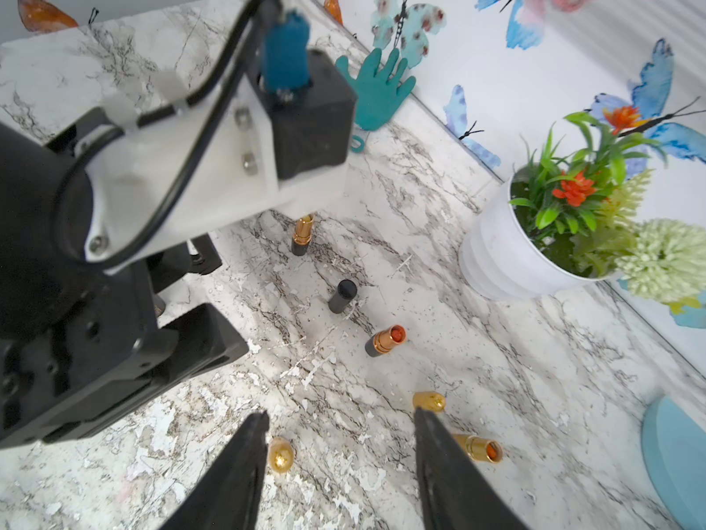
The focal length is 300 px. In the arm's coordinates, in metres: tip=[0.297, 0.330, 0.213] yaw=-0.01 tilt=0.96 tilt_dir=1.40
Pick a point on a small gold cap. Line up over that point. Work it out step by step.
Small gold cap: at (279, 454)
Going straight down, the gripper lands at: (281, 429)
Gap right in the image ≈ -0.004 m
Gap up in the image ≈ -0.016 m
Image right, in the arm's axes = (cos(yaw), sin(yaw)) = (cos(-0.01), sin(-0.01)) = (1.000, -0.010)
Image up, in the arm's axes = (-sin(yaw), cos(yaw)) = (0.010, 1.000)
Move = gap right × image right + gap up × image up = -0.004 × (1.000, -0.010) + (-0.016) × (0.010, 1.000) = (-0.004, -0.016) m
New position = tip + move = (0.297, 0.330) + (-0.004, -0.016) = (0.293, 0.314) m
Length of the move = √((-0.004)² + (-0.016)²) = 0.016 m
Already lined up (within 0.02 m)? 0.016 < 0.02, so yes
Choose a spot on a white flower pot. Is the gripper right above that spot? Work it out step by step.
White flower pot: at (499, 257)
Going straight down, the gripper lands at: (281, 429)
Gap right in the image ≈ 0.202 m
Gap up in the image ≈ 0.150 m
Image right, in the arm's axes = (cos(yaw), sin(yaw)) = (cos(-0.01), sin(-0.01)) = (1.000, -0.010)
Image up, in the arm's axes = (-sin(yaw), cos(yaw)) = (0.010, 1.000)
Move = gap right × image right + gap up × image up = 0.202 × (1.000, -0.010) + 0.150 × (0.010, 1.000) = (0.204, 0.148) m
New position = tip + move = (0.297, 0.330) + (0.204, 0.148) = (0.501, 0.478) m
Length of the move = √(0.204² + 0.148²) = 0.252 m
Lined up (within 0.02 m)? 0.252 ≥ 0.02, so no
